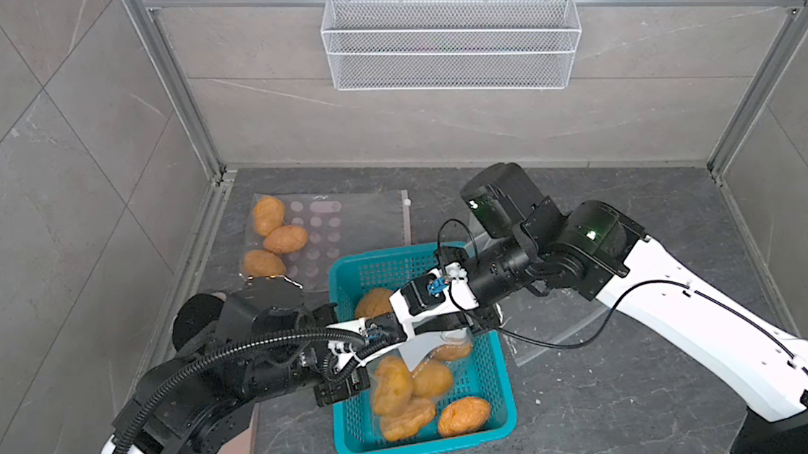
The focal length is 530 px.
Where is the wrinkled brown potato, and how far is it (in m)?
(269, 210), 1.085 m
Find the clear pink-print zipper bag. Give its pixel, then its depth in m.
(294, 238), 1.045 m
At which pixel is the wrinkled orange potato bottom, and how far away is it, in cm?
(465, 416), 80.9 cm
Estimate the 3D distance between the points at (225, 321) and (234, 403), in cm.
7.0
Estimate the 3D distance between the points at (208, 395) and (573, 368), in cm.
66.2
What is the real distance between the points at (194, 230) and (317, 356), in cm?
78.7
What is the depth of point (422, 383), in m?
0.849
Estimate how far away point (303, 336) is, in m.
0.549
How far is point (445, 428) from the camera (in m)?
0.808
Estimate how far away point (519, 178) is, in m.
0.518
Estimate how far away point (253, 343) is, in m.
0.389
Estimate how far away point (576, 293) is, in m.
0.505
